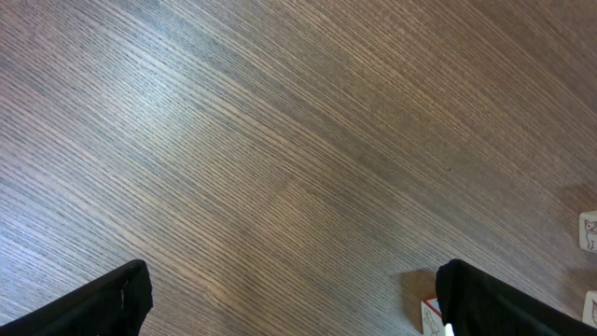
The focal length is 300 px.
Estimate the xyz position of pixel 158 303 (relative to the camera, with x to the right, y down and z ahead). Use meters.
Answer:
(-0.093, 0.089, 0.198)

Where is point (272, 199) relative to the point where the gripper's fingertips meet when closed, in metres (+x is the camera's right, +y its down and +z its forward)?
(-0.017, -0.013, 0.109)

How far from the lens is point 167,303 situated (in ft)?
0.651

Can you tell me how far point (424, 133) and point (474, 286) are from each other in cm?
15.5

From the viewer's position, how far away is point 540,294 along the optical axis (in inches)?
9.48

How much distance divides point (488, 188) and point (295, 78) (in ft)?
0.543

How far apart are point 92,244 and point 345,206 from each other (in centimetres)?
16.5

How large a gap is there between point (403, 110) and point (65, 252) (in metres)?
0.240

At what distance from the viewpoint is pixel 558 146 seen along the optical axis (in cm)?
23.4

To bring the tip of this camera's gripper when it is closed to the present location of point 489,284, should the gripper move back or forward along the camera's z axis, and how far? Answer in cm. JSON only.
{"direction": "back", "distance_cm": 2.0}

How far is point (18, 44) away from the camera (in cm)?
17.6

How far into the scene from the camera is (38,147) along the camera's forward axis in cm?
18.1

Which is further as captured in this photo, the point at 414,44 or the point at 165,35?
the point at 414,44

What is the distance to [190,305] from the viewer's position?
0.659ft

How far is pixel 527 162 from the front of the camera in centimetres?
23.1

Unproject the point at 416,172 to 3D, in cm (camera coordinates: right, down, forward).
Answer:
(8.4, 0.2, 21.8)

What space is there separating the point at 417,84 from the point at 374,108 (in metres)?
0.036

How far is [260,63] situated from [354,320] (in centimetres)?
19.2

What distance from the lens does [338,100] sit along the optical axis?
0.676 feet

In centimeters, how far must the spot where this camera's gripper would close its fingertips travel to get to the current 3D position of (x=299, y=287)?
12.6

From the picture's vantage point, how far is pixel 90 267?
7.47 inches

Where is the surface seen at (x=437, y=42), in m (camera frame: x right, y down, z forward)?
(0.098, -0.090, 0.213)

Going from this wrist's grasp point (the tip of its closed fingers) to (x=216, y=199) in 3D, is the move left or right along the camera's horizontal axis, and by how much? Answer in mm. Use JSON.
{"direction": "left", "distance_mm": 54}

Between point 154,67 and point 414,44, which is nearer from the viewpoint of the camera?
point 154,67
